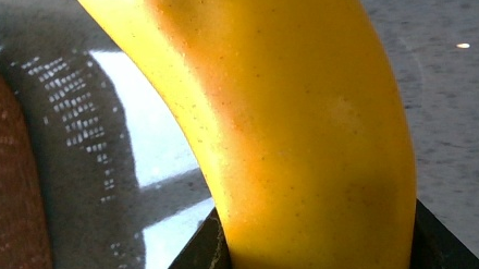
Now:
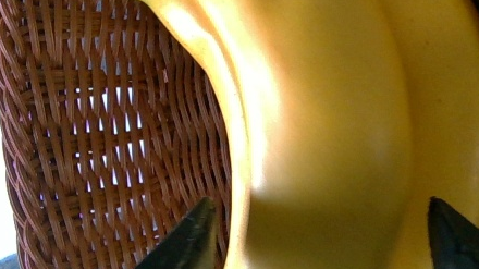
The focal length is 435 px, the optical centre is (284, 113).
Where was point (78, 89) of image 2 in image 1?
out of view
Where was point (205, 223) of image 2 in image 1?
on the gripper
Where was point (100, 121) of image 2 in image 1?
out of view
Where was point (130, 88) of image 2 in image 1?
out of view
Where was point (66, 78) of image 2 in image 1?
out of view
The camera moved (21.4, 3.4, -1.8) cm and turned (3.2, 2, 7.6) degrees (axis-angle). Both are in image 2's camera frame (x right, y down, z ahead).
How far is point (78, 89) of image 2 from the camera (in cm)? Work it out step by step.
Same point in image 1: out of view, so can't triangulate
Depth by eye ≈ 17.3 cm
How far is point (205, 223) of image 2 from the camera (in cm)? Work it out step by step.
Same point in image 1: it moves with the camera, so can't triangulate
Depth by eye ≈ 8.7 cm
